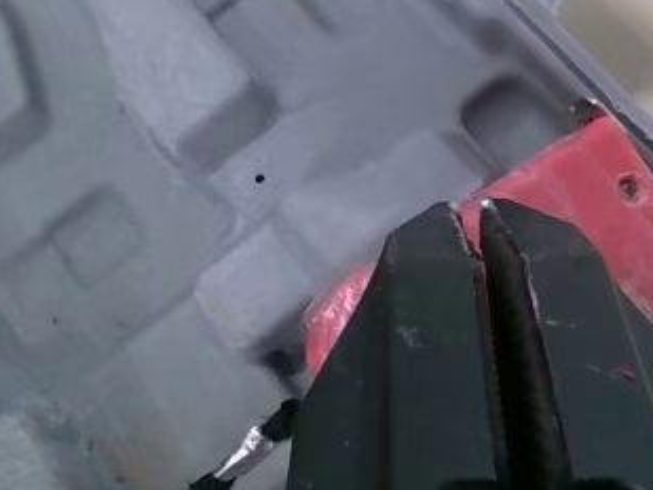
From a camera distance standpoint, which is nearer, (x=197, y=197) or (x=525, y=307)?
(x=525, y=307)

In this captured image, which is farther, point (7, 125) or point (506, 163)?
point (7, 125)

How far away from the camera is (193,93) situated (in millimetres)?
142

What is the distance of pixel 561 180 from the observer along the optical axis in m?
0.12

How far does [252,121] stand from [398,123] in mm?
25

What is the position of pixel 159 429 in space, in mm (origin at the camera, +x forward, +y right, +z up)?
(136, -26, -28)

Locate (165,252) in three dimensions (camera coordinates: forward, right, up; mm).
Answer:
(144, -27, -1)

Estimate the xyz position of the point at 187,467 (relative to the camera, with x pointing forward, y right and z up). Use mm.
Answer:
(133, -21, -34)

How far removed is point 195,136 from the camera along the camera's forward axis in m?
0.14

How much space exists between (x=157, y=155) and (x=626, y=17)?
0.09m

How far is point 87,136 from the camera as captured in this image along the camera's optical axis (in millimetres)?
151

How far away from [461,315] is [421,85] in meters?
0.07

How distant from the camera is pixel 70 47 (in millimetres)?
155

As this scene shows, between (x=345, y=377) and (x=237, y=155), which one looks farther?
(x=237, y=155)

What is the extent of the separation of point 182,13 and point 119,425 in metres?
0.07

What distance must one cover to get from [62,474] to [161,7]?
0.255 feet

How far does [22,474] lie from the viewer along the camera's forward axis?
13.4cm

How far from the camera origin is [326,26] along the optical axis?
0.478 ft

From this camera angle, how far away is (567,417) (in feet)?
0.20

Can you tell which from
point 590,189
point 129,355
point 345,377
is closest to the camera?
point 345,377

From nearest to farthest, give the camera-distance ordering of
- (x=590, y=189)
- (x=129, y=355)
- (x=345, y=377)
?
(x=345, y=377) < (x=590, y=189) < (x=129, y=355)

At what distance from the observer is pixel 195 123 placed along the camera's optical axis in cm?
14.1
